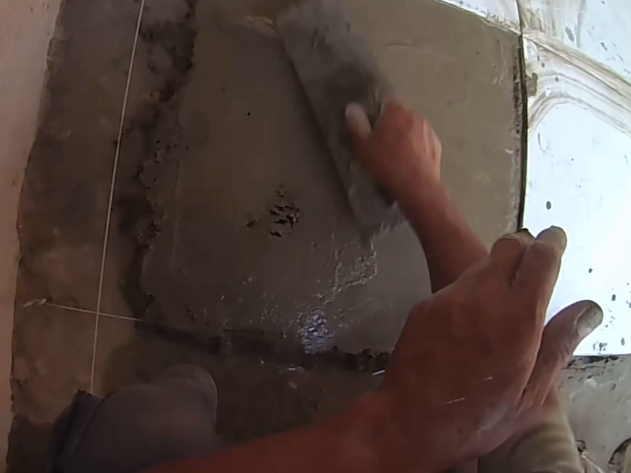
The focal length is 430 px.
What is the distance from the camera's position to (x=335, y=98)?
1.605ft

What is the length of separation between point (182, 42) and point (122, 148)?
0.163 metres

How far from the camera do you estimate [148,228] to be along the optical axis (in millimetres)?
476

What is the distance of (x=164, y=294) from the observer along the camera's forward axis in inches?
19.15

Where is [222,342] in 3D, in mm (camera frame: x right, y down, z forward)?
(-112, 132, 518)

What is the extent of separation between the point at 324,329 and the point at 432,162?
0.806 ft

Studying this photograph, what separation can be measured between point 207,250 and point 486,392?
38.3 centimetres

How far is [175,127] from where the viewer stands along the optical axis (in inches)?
19.10

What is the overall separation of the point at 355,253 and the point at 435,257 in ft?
0.551

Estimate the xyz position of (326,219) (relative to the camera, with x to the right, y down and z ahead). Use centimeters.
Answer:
(1.3, -2.0, 53.0)

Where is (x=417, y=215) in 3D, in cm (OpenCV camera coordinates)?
(9.5, -1.9, 39.0)

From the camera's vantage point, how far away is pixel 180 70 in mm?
505

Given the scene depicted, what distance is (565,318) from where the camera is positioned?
0.636 ft

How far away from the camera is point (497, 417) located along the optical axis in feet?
0.585

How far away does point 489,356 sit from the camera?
184 millimetres

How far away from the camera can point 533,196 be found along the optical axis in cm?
62.4

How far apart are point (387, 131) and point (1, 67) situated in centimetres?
39.0
